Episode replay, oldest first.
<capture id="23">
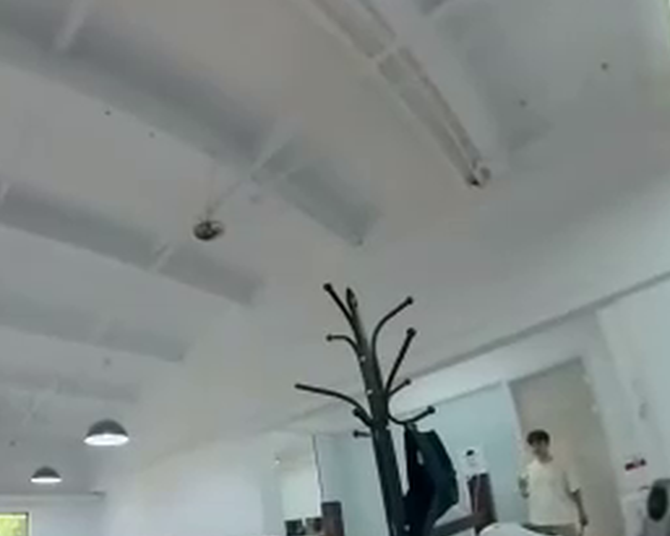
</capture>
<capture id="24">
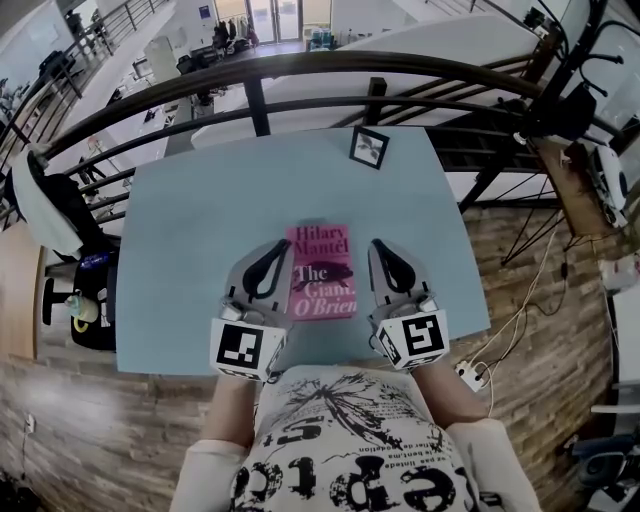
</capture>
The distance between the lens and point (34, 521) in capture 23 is 3.87 metres.
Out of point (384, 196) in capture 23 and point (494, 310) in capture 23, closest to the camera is point (494, 310) in capture 23.
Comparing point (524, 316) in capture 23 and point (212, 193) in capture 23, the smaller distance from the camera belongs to point (524, 316) in capture 23.
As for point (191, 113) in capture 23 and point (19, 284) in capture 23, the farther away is point (19, 284) in capture 23.
